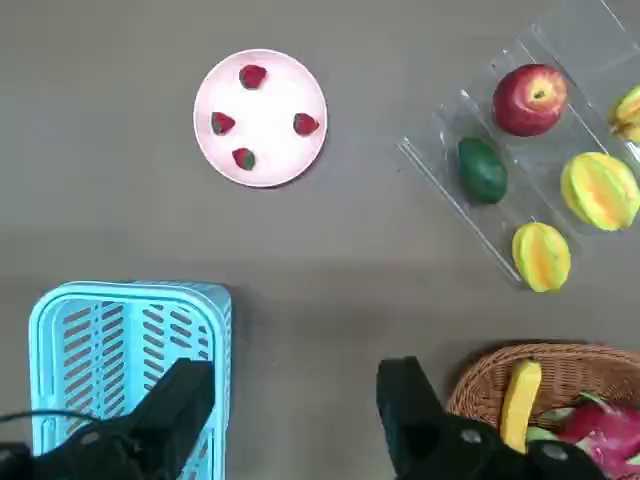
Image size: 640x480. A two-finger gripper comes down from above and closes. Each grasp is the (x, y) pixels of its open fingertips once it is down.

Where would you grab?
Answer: [[246, 44], [248, 105]]

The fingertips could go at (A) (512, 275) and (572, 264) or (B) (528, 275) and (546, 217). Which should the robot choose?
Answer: A

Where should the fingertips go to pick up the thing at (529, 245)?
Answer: [[508, 259], [568, 241]]

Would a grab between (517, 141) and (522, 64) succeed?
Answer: Yes

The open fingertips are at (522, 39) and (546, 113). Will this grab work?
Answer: No

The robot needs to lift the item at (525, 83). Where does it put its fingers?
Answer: [[511, 67], [537, 139]]

